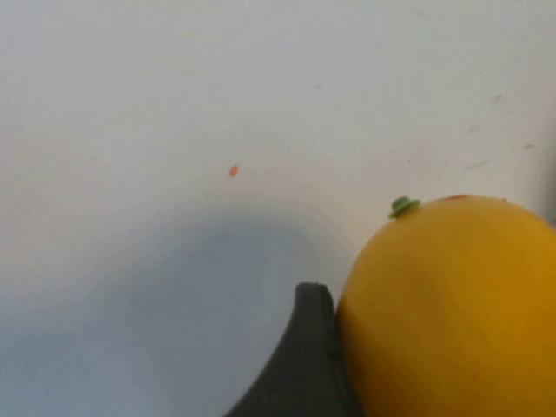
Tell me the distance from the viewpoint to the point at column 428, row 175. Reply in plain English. The distance from the camera to the point at column 428, row 175 is 0.17 meters.
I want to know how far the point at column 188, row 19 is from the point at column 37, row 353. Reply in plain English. From the point at column 188, row 19 to the point at column 37, row 353 it is 0.11 meters.
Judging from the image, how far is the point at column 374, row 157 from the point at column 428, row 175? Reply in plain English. Between the point at column 374, row 157 and the point at column 428, row 175, the distance is 0.02 meters.
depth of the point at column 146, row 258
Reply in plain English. The z-distance from the camera to the point at column 146, row 258 is 0.16 meters.
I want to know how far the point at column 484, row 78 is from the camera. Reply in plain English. The scene depth at the point at column 484, row 78 is 0.17 meters.
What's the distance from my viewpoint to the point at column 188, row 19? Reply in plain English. From the viewpoint of this photo, the point at column 188, row 19 is 0.16 meters away.
